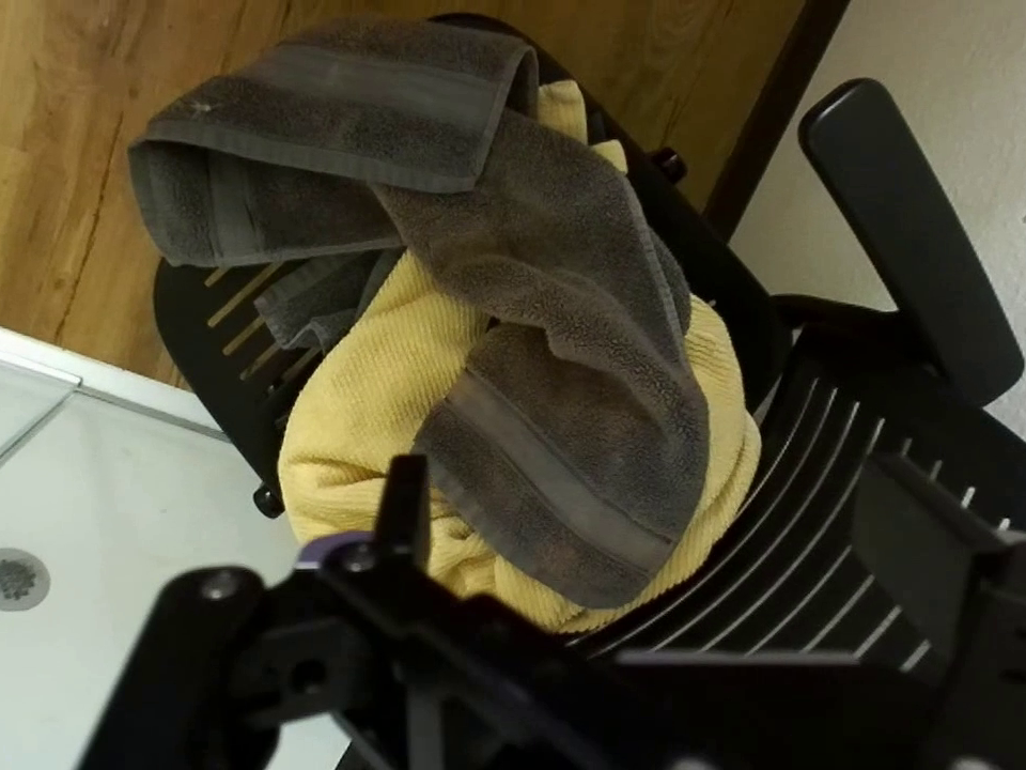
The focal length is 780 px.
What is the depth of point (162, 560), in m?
0.866
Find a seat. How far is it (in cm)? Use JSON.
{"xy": [883, 381], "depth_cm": 55.0}
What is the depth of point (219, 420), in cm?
70.3
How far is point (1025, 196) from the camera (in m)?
0.646
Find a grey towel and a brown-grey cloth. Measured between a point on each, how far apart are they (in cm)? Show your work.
Grey towel: pixel (565, 434), depth ≈ 60.7 cm
Brown-grey cloth: pixel (352, 151), depth ≈ 59.8 cm
Difference across the image ≈ 27.2 cm
Depth difference = 60.7 - 59.8 = 0.9 cm
Total distance = sqrt(difference across the image^2 + depth difference^2) = sqrt(27.2^2 + 0.9^2) = 27.2 cm
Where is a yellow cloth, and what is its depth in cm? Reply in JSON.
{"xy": [389, 370], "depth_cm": 64.8}
